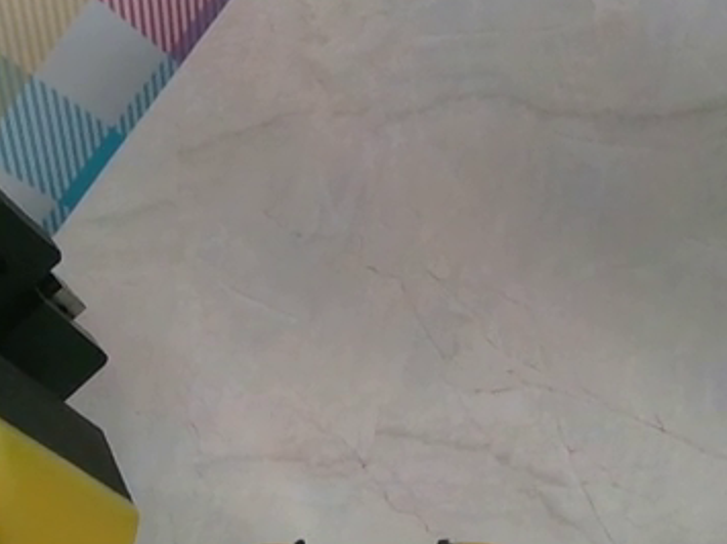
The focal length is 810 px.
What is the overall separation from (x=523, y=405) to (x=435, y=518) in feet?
0.214

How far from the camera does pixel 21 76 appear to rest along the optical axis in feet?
2.268

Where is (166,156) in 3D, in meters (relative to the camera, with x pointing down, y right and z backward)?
(-0.093, -0.158, -0.649)

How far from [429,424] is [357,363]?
6.2 centimetres

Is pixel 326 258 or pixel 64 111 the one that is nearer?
pixel 326 258

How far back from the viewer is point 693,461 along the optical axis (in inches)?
12.18

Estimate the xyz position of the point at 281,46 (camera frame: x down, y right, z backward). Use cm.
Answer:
(-17.3, -6.3, -61.6)

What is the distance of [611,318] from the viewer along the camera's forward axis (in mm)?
356

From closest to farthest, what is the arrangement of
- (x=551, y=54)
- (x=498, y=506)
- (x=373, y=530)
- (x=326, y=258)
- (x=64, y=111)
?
1. (x=498, y=506)
2. (x=373, y=530)
3. (x=551, y=54)
4. (x=326, y=258)
5. (x=64, y=111)

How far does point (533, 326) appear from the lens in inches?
14.89

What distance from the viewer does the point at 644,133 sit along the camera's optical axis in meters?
0.387

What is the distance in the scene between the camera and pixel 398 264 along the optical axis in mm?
446

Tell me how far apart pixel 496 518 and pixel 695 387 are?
100mm

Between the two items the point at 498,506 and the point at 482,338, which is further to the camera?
the point at 482,338

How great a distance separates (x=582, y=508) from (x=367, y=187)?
0.773ft

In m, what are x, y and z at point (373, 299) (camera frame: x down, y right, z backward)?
(0.015, 0.006, -0.446)

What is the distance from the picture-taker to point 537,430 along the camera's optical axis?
0.354 meters

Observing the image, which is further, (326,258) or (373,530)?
(326,258)

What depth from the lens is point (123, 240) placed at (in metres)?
0.633

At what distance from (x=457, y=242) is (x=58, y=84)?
453 mm

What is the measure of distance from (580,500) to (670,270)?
106 millimetres

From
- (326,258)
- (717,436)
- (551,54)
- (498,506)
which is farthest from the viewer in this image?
(326,258)

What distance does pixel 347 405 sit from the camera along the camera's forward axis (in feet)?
1.394
